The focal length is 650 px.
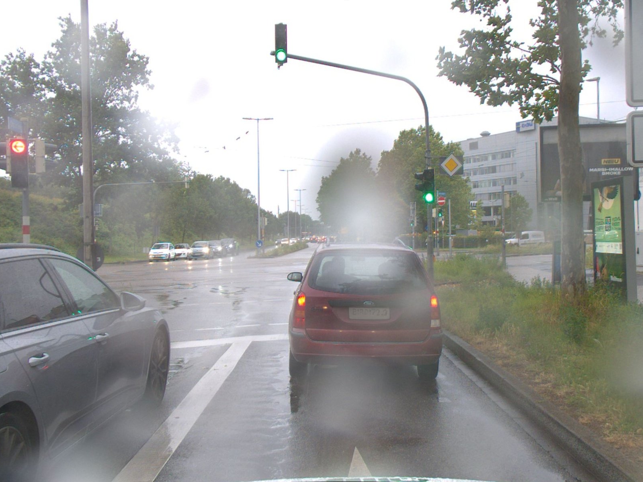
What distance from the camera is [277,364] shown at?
21.2 feet

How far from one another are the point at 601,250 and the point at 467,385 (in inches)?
72.4

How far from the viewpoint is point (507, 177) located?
6.53 metres

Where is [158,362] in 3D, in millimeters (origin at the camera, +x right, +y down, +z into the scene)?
(-1469, 1047, 5909)

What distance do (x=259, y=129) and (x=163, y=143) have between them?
19.6 meters

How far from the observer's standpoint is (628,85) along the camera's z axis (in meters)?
6.18

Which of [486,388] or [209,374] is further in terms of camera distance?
[209,374]

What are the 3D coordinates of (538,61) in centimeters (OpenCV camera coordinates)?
(213, -168, 629)

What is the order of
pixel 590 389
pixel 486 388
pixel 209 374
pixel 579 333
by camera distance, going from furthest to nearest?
1. pixel 579 333
2. pixel 209 374
3. pixel 486 388
4. pixel 590 389

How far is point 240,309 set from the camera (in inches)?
257

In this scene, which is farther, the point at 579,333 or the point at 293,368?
the point at 579,333

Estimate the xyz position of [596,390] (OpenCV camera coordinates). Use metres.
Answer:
(2.64, 1.37, 6.16)

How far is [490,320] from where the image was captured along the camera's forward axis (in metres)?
8.98

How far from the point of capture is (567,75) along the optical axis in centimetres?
635

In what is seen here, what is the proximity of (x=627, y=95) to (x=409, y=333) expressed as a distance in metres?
3.07

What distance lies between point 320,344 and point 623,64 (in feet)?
12.9

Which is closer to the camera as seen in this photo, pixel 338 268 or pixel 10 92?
pixel 338 268

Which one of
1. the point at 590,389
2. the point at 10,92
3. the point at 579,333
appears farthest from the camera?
the point at 10,92

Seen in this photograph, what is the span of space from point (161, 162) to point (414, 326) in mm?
64669

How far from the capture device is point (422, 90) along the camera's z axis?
1604 centimetres

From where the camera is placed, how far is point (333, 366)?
6442 mm

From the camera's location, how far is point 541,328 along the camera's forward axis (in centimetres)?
907

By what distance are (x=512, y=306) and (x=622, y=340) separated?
9.86 feet
